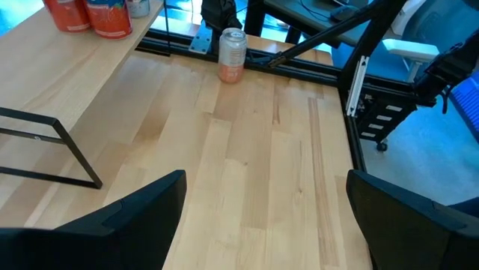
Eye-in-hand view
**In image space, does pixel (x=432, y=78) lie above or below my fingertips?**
In the image, pixel (x=432, y=78) is above the fingertips.

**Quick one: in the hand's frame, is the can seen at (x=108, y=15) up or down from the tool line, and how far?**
The gripper should go 110 mm up.

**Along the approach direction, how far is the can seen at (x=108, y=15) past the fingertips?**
Roughly 349 mm ahead of the tips.

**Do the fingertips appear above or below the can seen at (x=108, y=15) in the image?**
In the image, the fingertips are below the can seen at (x=108, y=15).

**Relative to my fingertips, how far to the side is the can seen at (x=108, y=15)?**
From here, 233 mm to the left.

